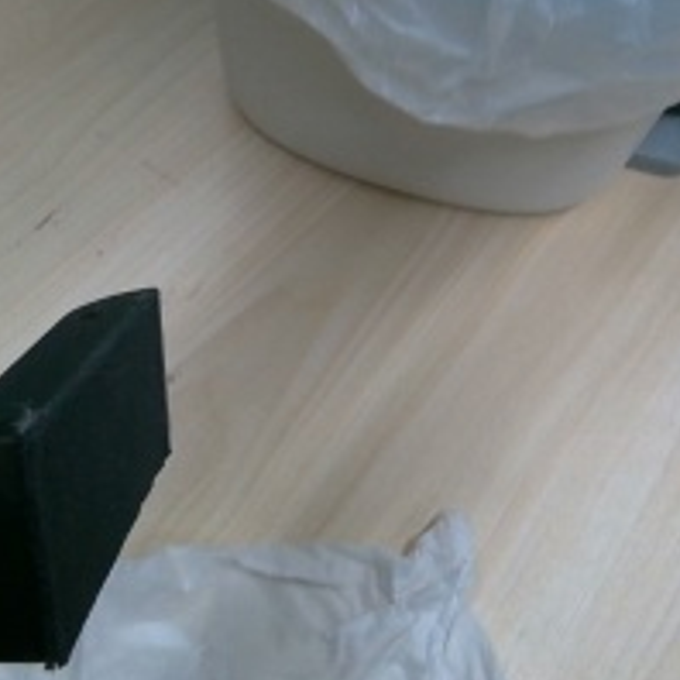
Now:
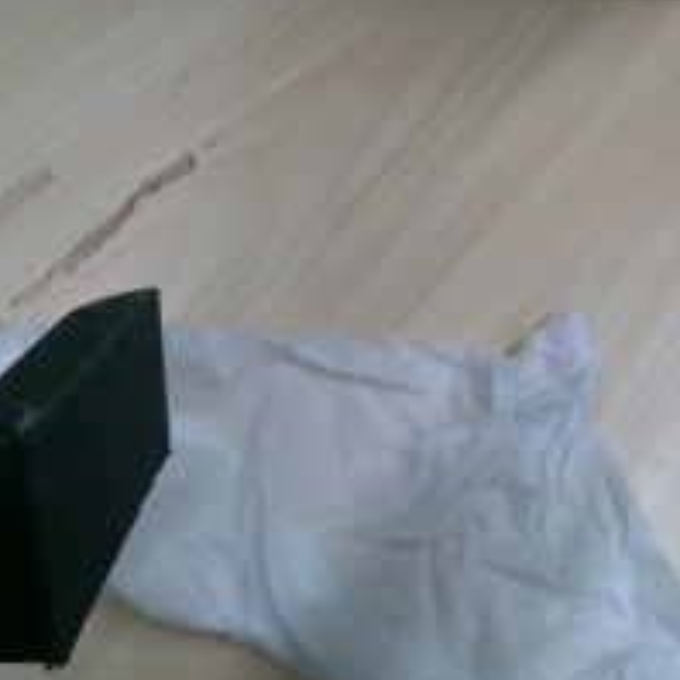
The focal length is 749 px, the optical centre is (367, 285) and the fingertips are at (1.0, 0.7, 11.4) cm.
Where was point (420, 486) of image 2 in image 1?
[338, 666]
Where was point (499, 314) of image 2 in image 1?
[399, 514]
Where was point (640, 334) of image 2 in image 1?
[509, 525]
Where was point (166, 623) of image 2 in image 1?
out of view
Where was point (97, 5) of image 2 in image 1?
[75, 255]
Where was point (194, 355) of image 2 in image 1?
[163, 574]
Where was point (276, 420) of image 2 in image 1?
[227, 620]
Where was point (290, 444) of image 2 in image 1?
[238, 639]
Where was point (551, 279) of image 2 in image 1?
[440, 481]
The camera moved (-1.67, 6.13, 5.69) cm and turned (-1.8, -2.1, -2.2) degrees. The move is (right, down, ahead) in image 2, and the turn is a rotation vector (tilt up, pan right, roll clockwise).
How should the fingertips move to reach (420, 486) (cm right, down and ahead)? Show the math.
Same point in image 1: (338, 666)
Lens distortion: small
Corrected for the turn = (338, 666) rotated by (1.8, 2.1, 2.2) degrees = (352, 636)
Shift in y = 636 - 486 = 150 px
Pixels from centre = 636 - 285 = 351 px
Depth = (focal length * move down - pixels from centre * move ahead) / shift = (749 * 6.13 - 351 * 5.69) / 150 = (4591.37 - 1997.19) / 150 = 2594.18 / 150 = 17.3 cm
Right of the camera = (x - centre x) * depth / focal length = (420 - 367) * 17.3 / 749 = 1.2 cm
Down from the camera = (y - centre y) * depth / focal length = (486 - 285) * 17.3 / 749 = 4.6 cm
Offset = (right, down, depth) - fingertips = (1.2, 4.6, 17.3) - (1.0, 0.7, 11.4) = (0.2, 3.9, 5.9) cm
Between the fingers? no
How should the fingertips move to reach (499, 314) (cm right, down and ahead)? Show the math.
Same point in image 1: (399, 514)
Lens distortion: small
Corrected for the turn = (399, 514) rotated by (1.8, 2.1, 2.2) degrees = (418, 491)
Shift in y = 491 - 314 = 177 px
Pixels from centre = 491 - 285 = 206 px
Depth = (focal length * move down - pixels from centre * move ahead) / shift = (749 * 6.13 - 206 * 5.69) / 177 = (4591.37 - 1172.14) / 177 = 3419.23 / 177 = 19.3 cm
Right of the camera = (x - centre x) * depth / focal length = (499 - 367) * 19.3 / 749 = 3.4 cm
Down from the camera = (y - centre y) * depth / focal length = (314 - 285) * 19.3 / 749 = 0.7 cm
Offset = (right, down, depth) - fingertips = (3.4, 0.7, 19.3) - (1.0, 0.7, 11.4) = (2.4, 0.0, 7.9) cm
Between the fingers? no
